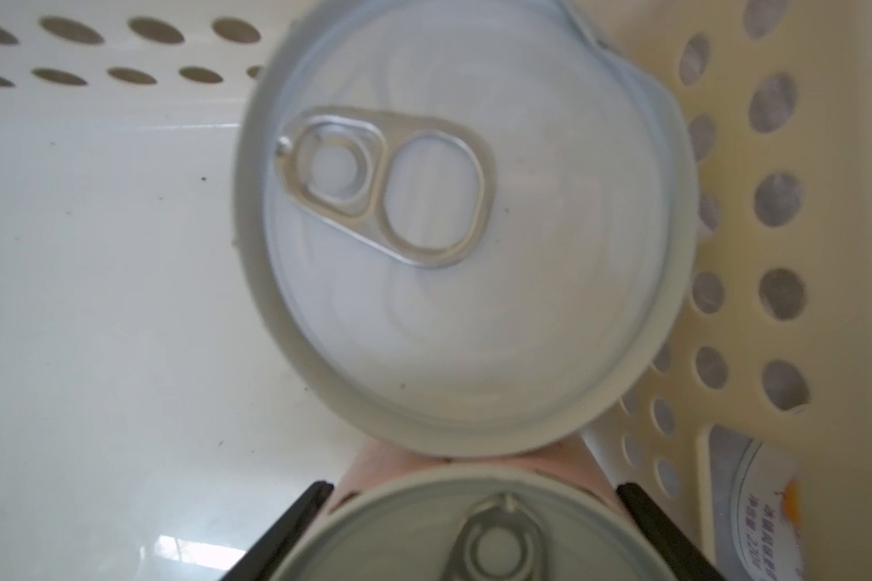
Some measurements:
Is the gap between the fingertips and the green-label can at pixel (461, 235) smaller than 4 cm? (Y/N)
N.
